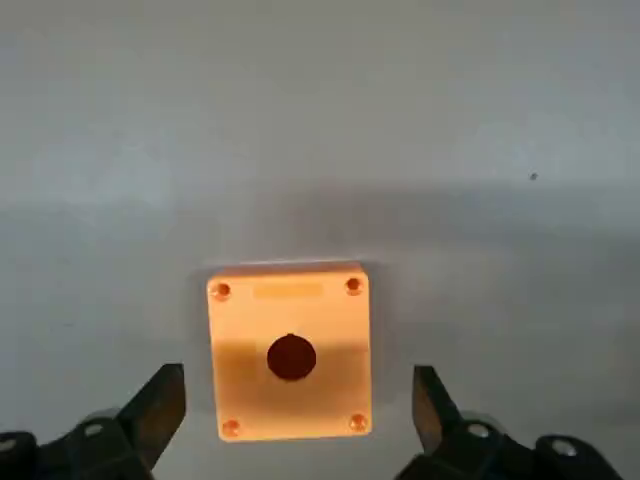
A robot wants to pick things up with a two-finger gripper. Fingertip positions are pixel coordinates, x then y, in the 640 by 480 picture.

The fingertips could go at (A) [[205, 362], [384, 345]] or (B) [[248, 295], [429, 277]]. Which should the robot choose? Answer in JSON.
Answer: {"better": "A", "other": "finger_hits_object"}

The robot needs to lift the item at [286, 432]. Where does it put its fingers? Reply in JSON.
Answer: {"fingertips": [[203, 346], [383, 339]]}

